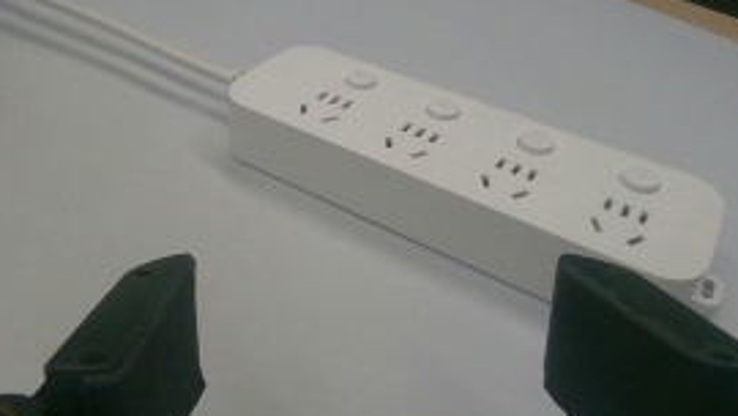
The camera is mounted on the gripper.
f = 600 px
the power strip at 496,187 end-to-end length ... 18.7 centimeters
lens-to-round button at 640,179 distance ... 22.3 centimeters
